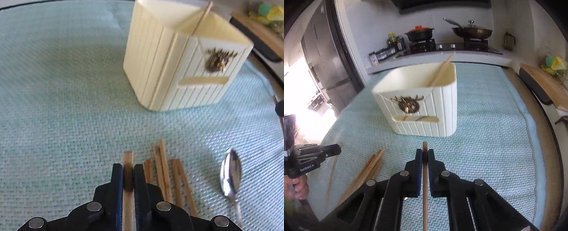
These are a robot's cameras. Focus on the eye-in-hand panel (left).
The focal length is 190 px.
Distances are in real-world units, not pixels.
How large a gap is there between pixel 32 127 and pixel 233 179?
26.4cm

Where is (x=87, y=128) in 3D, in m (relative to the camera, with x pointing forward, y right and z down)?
(0.228, -0.068, 0.015)

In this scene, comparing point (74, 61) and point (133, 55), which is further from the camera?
point (74, 61)

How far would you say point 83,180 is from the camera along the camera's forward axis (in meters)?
0.185

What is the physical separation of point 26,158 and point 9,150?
0.026 metres

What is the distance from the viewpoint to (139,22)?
0.746 ft

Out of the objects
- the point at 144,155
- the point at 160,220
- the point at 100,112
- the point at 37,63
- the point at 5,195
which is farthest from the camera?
the point at 37,63

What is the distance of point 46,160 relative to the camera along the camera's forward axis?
0.615ft

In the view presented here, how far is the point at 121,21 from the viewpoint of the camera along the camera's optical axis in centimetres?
44.7

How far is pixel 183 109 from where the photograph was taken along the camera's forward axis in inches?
11.37

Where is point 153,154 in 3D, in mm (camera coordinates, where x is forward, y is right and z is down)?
(224, 14, 47)

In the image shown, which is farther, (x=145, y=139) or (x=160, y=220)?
(x=145, y=139)

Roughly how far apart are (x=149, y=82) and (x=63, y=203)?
177mm

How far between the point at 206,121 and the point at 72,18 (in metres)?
0.402

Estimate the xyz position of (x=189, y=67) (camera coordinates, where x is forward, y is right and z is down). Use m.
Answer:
(0.214, 0.057, -0.056)

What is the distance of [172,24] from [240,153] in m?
0.235

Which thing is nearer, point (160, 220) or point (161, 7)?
point (160, 220)

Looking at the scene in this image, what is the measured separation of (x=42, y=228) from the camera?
56 millimetres

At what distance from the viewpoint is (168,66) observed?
0.207 meters

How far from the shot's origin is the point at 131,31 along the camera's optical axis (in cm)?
25.4

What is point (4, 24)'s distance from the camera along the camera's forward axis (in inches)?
14.19

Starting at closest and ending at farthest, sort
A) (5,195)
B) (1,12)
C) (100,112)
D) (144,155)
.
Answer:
1. (5,195)
2. (144,155)
3. (100,112)
4. (1,12)

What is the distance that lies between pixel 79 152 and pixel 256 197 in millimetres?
249
